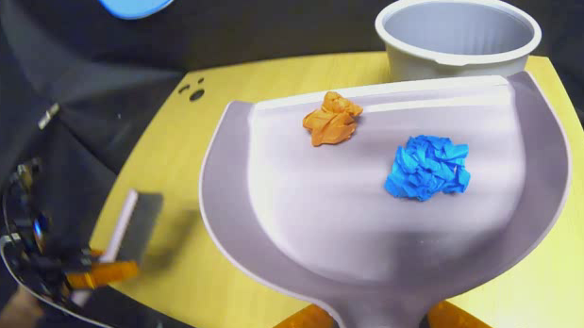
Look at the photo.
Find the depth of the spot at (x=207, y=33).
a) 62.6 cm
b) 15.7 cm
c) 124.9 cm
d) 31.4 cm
a
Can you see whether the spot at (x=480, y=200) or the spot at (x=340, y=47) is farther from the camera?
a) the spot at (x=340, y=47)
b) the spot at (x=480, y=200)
a
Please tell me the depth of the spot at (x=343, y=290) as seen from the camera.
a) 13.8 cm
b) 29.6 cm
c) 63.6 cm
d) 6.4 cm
a
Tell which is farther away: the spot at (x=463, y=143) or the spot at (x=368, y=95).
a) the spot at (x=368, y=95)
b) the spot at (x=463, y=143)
a
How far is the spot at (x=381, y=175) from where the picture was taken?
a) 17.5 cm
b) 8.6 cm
a
